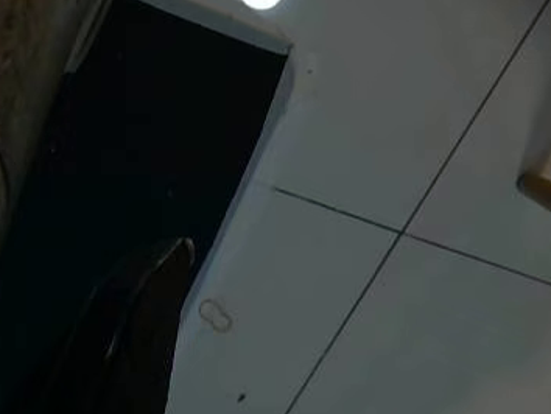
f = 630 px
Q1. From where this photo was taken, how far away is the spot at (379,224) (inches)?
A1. Its depth is about 25.0 in.

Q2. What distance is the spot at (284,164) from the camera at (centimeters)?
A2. I'd say 59.0 cm.

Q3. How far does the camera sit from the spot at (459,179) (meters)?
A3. I'd say 0.612 m.

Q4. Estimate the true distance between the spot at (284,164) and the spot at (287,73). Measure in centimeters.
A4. Close to 8.8 cm.

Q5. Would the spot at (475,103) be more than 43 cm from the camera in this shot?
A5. Yes

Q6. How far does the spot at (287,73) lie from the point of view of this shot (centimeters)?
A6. Roughly 54.6 cm.

